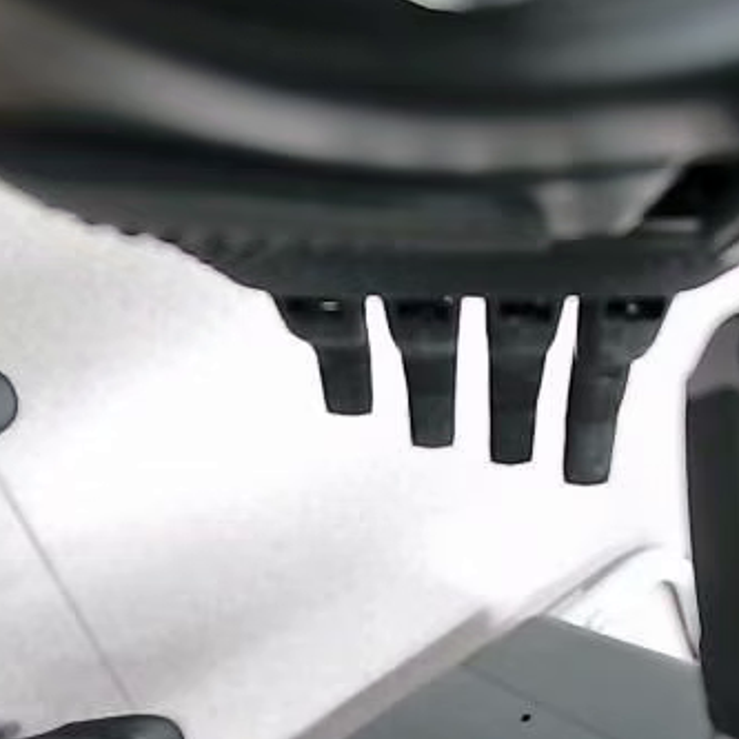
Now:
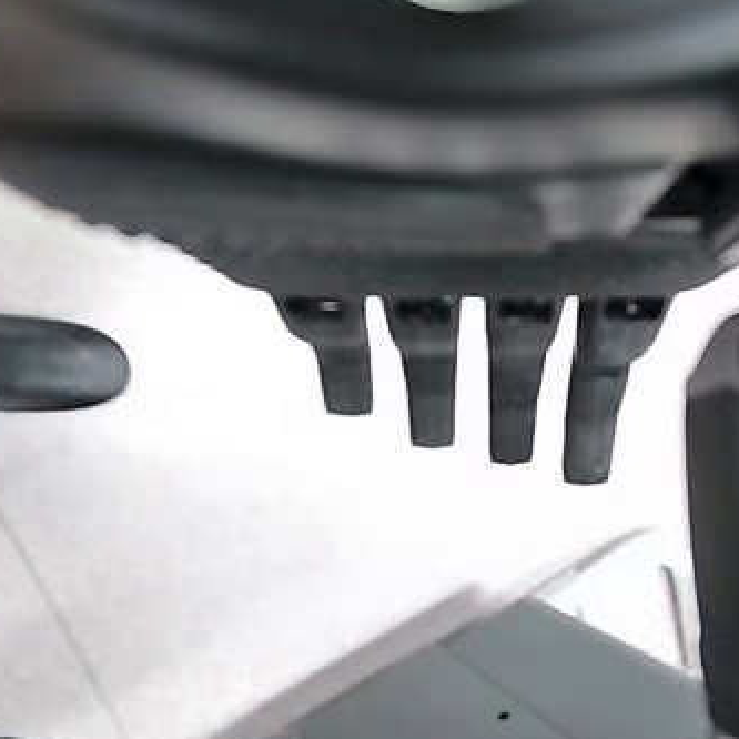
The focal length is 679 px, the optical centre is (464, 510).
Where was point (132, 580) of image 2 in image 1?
[169, 622]
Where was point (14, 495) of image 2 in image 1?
[61, 549]
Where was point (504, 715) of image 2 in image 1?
[526, 717]
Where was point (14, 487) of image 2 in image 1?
[61, 541]
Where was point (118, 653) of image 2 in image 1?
[160, 692]
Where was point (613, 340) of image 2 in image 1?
on the gripper
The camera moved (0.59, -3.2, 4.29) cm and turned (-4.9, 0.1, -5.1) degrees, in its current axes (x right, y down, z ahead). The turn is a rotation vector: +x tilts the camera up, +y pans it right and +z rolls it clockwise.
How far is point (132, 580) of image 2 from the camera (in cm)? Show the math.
In image 1: (169, 622)
Lens distortion: small
Without the rotation = (169, 622) rotated by (4.9, -0.1, 5.1) degrees = (164, 537)
Shift in y = 537 - 580 = -43 px
Pixels from centre = 537 - 510 = 27 px
Depth = (focal length * move down - pixels from centre * move ahead) / shift = (679 * (-3.2) - 27 * 4.29) / (-43) = (-2172.8 - 115.83) / (-43) = -2288.63 / (-43) = 53.2 cm
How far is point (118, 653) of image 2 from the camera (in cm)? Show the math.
In image 1: (160, 692)
Lens distortion: small
Without the rotation = (160, 692) rotated by (4.9, -0.1, 5.1) degrees = (152, 604)
Shift in y = 604 - 653 = -49 px
Pixels from centre = 604 - 510 = 94 px
Depth = (focal length * move down - pixels from centre * move ahead) / shift = (679 * (-3.2) - 94 * 4.29) / (-49) = (-2172.8 - 403.26) / (-49) = -2576.06 / (-49) = 52.6 cm
